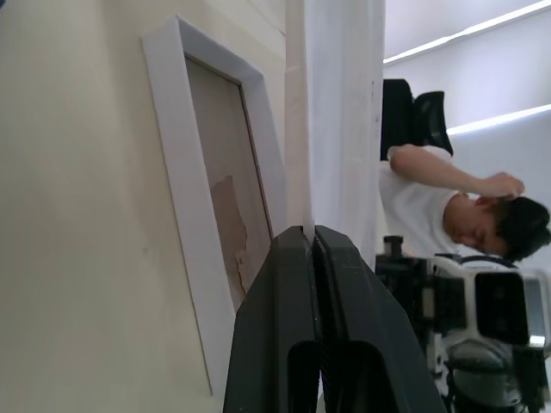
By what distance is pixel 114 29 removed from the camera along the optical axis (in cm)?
14.9

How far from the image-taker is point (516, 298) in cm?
19.1

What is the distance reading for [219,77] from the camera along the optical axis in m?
0.220

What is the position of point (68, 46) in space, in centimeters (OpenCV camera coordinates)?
(-7.8, -6.1, 12.6)

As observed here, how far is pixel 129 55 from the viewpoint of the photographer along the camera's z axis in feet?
0.507

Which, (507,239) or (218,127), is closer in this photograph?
(218,127)

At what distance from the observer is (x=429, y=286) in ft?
0.745

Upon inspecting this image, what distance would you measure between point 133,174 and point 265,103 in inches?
5.59

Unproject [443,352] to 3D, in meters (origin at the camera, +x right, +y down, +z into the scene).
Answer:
(0.113, 0.097, 0.229)

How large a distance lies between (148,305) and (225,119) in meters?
0.128

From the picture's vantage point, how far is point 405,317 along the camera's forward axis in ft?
0.211

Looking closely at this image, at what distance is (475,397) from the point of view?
295mm

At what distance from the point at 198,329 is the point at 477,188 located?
0.981 m

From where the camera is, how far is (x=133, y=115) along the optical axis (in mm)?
149

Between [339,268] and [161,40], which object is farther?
[161,40]

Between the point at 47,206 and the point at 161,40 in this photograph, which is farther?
the point at 161,40

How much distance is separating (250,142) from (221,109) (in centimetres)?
3.2
